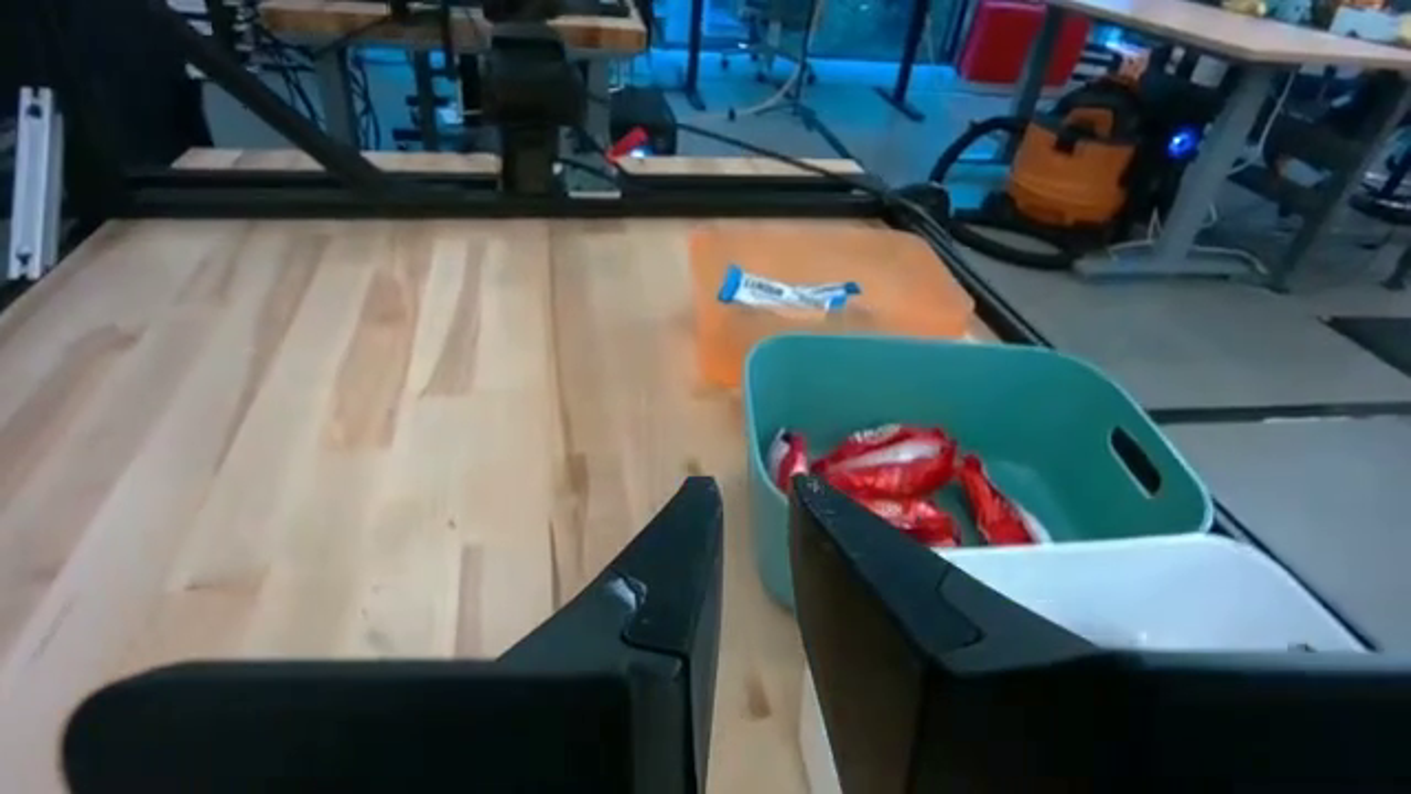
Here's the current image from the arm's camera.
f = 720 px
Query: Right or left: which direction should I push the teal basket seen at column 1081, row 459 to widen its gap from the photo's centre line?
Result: right
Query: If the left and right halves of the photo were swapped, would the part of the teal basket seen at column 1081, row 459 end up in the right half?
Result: no
